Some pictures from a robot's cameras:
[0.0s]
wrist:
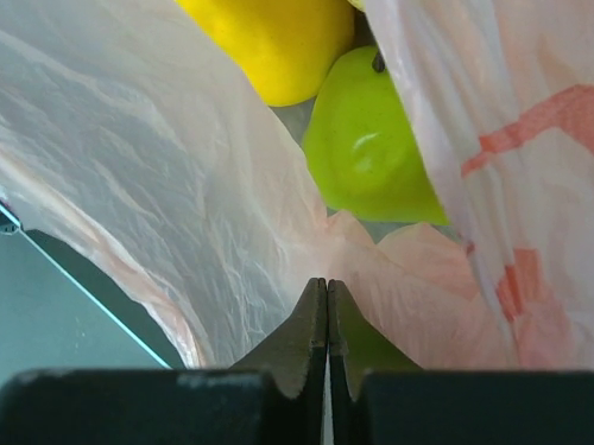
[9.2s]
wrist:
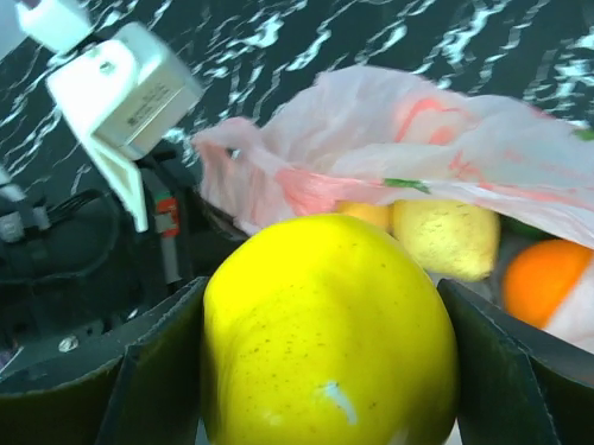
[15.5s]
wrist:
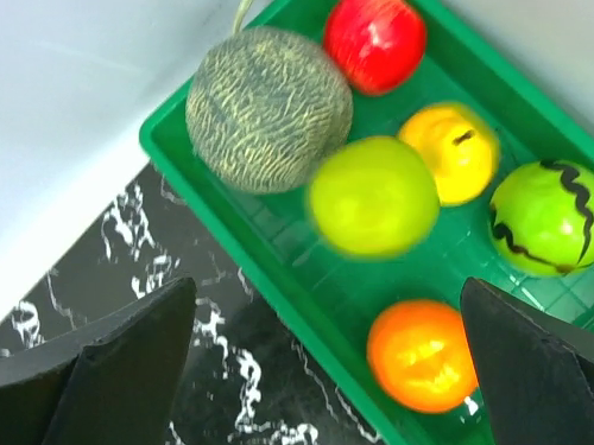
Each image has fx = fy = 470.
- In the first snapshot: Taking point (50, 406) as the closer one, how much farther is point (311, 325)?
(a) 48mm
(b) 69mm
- b
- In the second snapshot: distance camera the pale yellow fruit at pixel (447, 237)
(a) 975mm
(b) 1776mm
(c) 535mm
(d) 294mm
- d
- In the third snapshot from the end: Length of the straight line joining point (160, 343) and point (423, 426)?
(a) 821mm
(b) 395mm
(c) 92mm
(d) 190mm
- b
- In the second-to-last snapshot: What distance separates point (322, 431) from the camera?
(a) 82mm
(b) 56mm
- a
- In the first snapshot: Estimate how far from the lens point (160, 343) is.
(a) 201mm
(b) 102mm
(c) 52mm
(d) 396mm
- d
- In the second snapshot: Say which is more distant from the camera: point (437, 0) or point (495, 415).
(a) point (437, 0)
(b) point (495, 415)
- a
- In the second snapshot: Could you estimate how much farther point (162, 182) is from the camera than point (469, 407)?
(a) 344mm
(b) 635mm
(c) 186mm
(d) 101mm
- d
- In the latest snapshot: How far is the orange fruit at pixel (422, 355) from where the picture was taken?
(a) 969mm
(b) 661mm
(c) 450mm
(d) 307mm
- d
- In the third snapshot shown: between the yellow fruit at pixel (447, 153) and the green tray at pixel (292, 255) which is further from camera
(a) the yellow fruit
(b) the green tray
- b
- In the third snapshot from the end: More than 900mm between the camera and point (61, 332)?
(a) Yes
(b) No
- b
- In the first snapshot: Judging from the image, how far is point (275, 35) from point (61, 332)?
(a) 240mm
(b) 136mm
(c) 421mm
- c
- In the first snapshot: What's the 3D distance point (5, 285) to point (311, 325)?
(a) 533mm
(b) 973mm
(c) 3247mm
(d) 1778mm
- a
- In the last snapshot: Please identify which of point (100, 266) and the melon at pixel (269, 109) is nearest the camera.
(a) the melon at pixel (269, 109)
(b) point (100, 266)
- a
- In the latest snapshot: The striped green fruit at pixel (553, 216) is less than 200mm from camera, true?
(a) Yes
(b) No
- b
